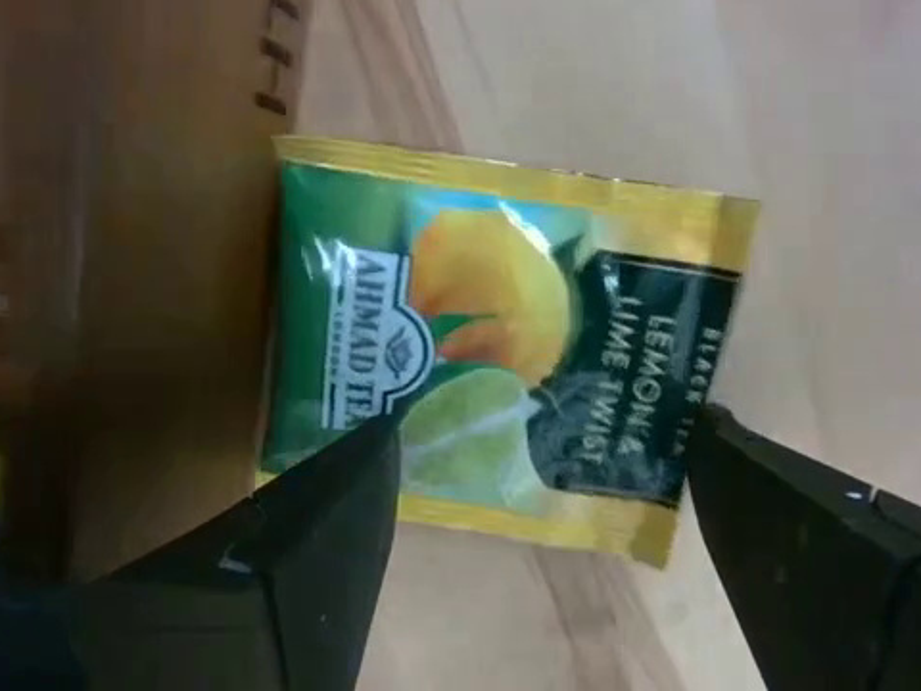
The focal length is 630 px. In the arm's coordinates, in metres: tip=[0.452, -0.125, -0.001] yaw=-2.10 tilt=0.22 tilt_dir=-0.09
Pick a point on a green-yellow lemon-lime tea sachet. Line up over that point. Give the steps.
Green-yellow lemon-lime tea sachet: at (507, 294)
Where the gripper would land: (557, 447)
Gap right in the picture ≈ -0.009 m
Gap up in the picture ≈ 0.027 m
Picture right, in the arm's axes = (cos(yaw), sin(yaw)) = (cos(-2.10), sin(-2.10)) = (-0.505, -0.863)
Picture up, in the arm's axes = (-sin(yaw), cos(yaw)) = (0.863, -0.505)
Move = gap right · picture right + gap up · picture up = -0.009 · (-0.505, -0.863) + 0.027 · (0.863, -0.505) = (0.028, -0.006) m
Target = tip + move = (0.452, -0.125) + (0.028, -0.006) = (0.480, -0.131) m
Distance to move = √(0.028² + (-0.006)²) = 0.029 m
Lined up to begin with (within 0.02 m)? 0.029 ≥ 0.02, so no
